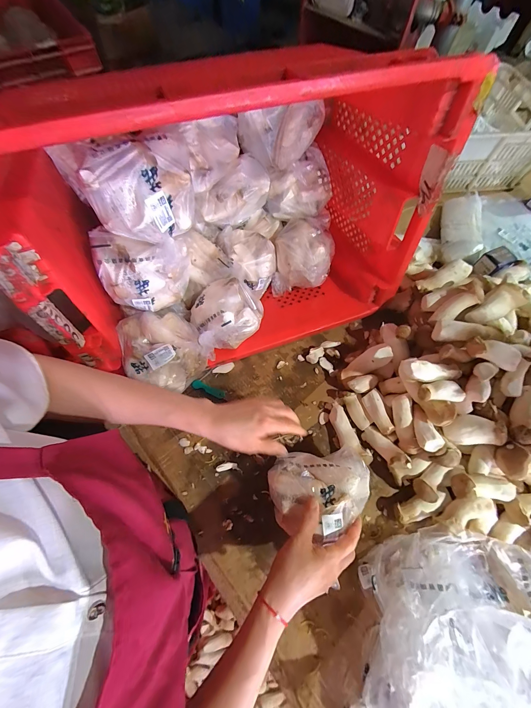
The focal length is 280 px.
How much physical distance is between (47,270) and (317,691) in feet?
2.19

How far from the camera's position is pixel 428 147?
1.343ft

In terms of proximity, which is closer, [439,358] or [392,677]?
[392,677]

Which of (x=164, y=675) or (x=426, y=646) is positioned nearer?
(x=164, y=675)

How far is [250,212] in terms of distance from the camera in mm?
594

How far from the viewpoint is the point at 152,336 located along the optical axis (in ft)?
1.66

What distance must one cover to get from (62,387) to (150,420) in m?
0.11

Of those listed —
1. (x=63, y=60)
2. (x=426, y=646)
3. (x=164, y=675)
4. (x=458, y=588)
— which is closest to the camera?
(x=164, y=675)

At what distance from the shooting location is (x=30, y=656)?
0.16 m

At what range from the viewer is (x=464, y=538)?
43.0cm

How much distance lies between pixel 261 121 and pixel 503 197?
856 mm

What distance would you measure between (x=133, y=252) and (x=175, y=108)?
0.23 meters

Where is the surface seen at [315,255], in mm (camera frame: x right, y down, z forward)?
(105, -206, 588)

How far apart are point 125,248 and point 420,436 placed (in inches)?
22.14

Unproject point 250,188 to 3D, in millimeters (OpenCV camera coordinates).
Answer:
(-28, -311, 529)

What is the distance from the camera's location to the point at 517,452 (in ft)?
1.42

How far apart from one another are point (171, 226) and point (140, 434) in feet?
1.21

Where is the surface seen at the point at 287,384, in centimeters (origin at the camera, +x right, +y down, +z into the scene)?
(4.6, 6.5, 59.5)

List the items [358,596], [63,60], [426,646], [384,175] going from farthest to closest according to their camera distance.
1. [63,60]
2. [384,175]
3. [358,596]
4. [426,646]

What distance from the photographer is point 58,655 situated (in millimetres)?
167

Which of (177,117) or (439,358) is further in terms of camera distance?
(439,358)

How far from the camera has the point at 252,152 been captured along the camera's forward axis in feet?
1.76

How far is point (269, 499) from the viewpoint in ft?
1.62
